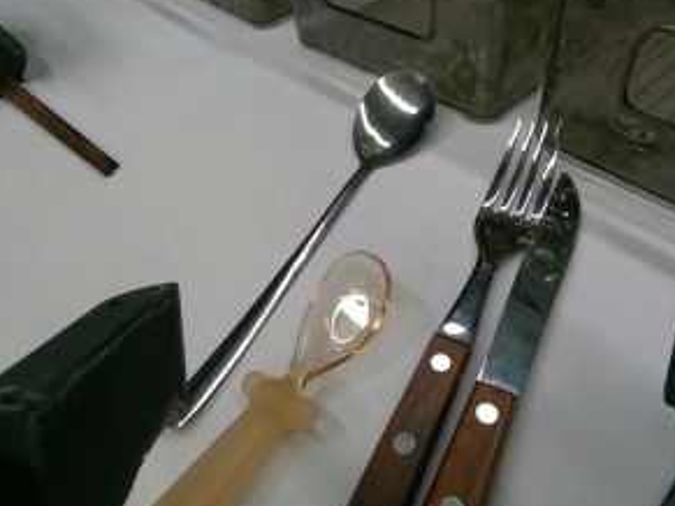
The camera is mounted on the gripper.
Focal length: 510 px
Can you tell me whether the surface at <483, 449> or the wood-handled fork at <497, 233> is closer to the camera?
It's the surface at <483, 449>.
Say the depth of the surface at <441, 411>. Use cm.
It's roughly 13.9 centimeters from the lens.
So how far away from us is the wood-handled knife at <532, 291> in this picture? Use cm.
Close to 16.5 centimeters.
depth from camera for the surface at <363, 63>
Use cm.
About 27.8 centimeters.
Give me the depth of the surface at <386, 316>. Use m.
The camera is 0.172 meters from the surface at <386, 316>.
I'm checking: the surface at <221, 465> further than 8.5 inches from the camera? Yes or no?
No.
